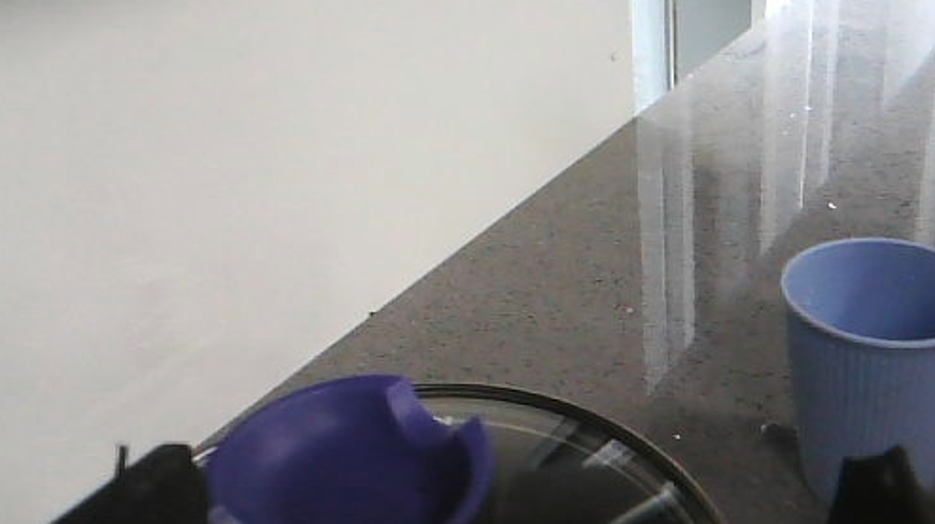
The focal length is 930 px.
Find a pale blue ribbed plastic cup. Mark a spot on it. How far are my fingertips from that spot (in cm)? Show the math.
Where the fingertips would meet: at (518, 516), depth ≈ 11.6 cm
Pale blue ribbed plastic cup: at (888, 316), depth ≈ 42.9 cm
Forward = object depth − fingertip depth = 42.9 − 11.6 = 31.3 cm
Right of the fingertips ≈ 16.8 cm
Down from the fingertips ≈ -0.3 cm
Distance = √(forward² + right² + down²) = √(31.3² + 16.8² + (-0.3)²) = 35.5 cm
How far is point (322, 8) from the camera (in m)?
0.499
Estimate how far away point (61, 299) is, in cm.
40.9
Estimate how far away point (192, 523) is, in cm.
10.7
